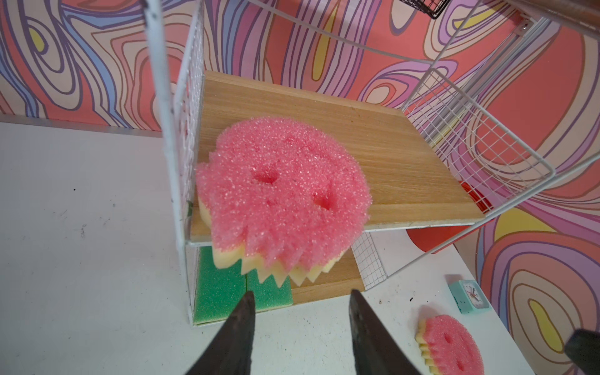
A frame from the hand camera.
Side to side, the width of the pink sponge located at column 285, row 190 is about 9.7 centimetres.
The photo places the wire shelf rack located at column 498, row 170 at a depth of 53.5 centimetres.
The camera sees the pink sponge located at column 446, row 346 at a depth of 35.6 centimetres.
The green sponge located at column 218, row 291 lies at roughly 29.7 centimetres from the camera.
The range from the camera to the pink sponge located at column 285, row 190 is 11.6 centimetres.
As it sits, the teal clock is 3.0 centimetres tall.
